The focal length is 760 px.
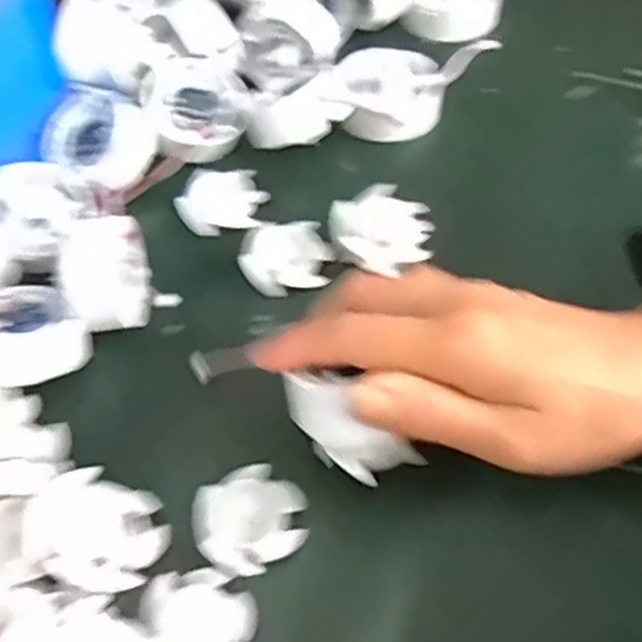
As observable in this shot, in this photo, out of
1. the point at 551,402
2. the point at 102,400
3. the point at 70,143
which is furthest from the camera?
the point at 70,143

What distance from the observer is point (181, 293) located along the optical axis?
1.276ft

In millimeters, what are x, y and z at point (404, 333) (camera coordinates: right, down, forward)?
(29, 4, 274)

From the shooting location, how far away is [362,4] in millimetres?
478

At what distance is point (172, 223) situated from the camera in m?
0.406

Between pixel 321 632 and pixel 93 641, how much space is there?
0.086 meters

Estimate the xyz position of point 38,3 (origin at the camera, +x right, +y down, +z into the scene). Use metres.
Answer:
(-0.148, -0.167, 0.383)

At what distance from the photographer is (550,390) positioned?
10.43 inches

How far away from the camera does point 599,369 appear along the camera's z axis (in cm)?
27.0

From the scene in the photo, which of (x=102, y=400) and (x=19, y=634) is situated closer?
(x=19, y=634)

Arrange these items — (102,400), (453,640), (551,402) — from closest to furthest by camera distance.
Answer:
1. (551,402)
2. (453,640)
3. (102,400)

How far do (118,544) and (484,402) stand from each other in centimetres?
15.3

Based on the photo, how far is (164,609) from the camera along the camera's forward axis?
296 mm

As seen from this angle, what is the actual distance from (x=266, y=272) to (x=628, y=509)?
188 millimetres

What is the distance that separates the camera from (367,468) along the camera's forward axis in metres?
0.300

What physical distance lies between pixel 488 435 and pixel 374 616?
0.303 feet

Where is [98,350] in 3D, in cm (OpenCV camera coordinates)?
(-10.9, 1.4, 36.7)

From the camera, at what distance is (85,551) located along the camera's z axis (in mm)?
296

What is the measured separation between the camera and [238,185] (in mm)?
412

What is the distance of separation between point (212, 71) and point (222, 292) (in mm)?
135

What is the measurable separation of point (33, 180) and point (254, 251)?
12.6 cm

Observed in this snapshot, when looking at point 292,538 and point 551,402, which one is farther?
point 292,538

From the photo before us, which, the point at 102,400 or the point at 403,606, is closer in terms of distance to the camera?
the point at 403,606
